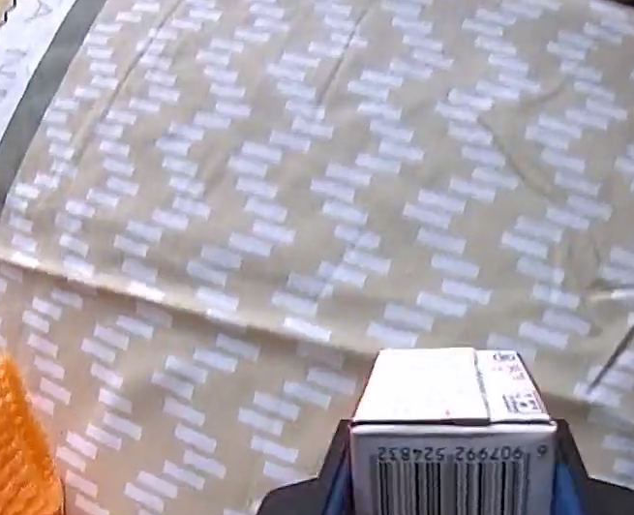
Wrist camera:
the spot at pixel column 583, row 369 z-depth: 0.160 meters.
the spot at pixel column 307, row 293 distance from lens: 0.183 meters.
the spot at pixel column 158, row 28 camera range: 0.226 meters.
the spot at pixel column 401, row 224 distance to camera: 0.182 meters.
the spot at pixel column 56, row 168 distance from viewpoint: 0.217 meters.
